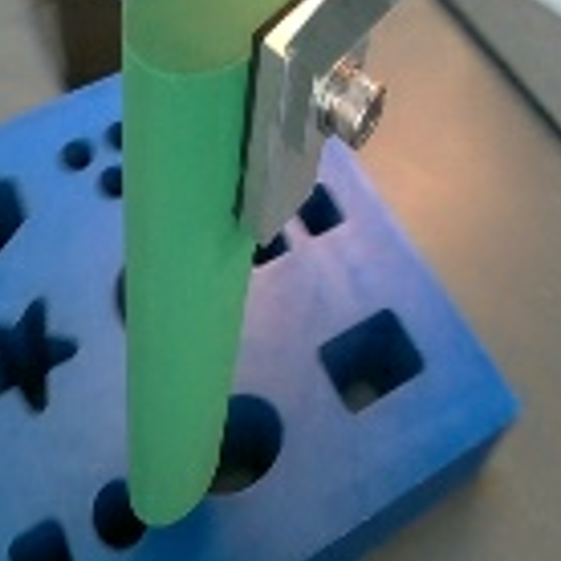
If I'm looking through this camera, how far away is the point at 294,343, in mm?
296

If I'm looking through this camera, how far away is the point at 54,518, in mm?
243

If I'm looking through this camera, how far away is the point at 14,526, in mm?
239

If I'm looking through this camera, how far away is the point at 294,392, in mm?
285

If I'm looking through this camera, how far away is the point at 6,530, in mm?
238

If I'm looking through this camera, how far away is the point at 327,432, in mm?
278

